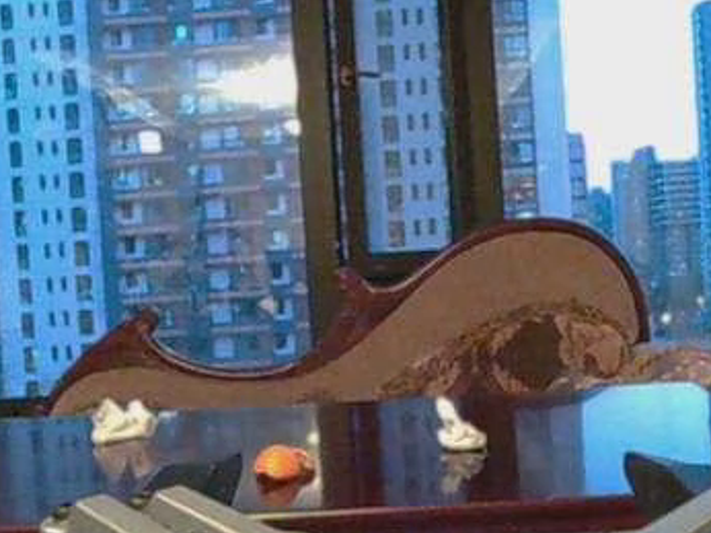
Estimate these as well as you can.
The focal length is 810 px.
### Is it the spot at pixel 640,330 or the spot at pixel 259,227 that's closer to the camera?
the spot at pixel 640,330

### Which is closer to where the photo was taken from, the spot at pixel 582,192 or the spot at pixel 124,392?
the spot at pixel 124,392

### please estimate depth for the spot at pixel 555,490
about 59 centimetres

### For this image, determine the depth of the spot at pixel 414,77.
about 283 centimetres

